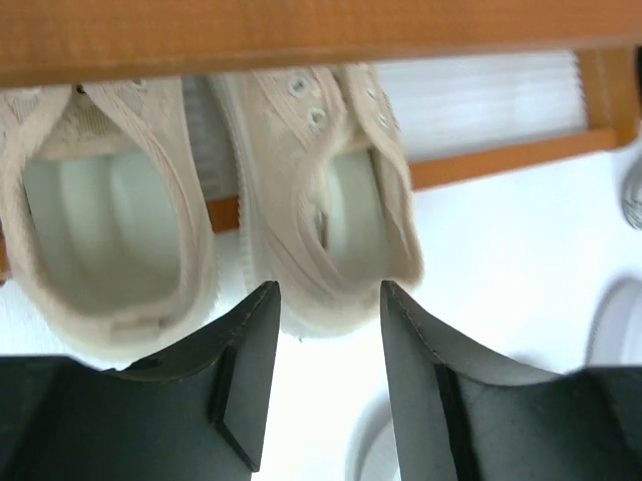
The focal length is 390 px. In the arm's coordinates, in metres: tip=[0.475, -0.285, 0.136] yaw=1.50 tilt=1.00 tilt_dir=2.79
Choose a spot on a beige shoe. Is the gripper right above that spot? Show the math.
Beige shoe: pixel (328, 229)
Where the gripper would land: (310, 289)
Offset right in the picture ≈ 0.009 m
Offset up in the picture ≈ 0.027 m
Picture right, in the arm's axes = (cos(yaw), sin(yaw)) = (cos(1.50), sin(1.50)) = (0.071, 0.997)
Picture up, in the arm's axes = (-sin(yaw), cos(yaw)) = (-0.997, 0.071)
Move = offset right × picture right + offset up × picture up = 0.009 × (0.071, 0.997) + 0.027 × (-0.997, 0.071) = (-0.026, 0.011) m
New position = tip + move = (0.475, -0.285) + (-0.026, 0.011) = (0.449, -0.274) m
Distance to move = √((-0.026)² + 0.011²) = 0.028 m
Lined up (within 0.02 m)? 0.028 ≥ 0.02, so no
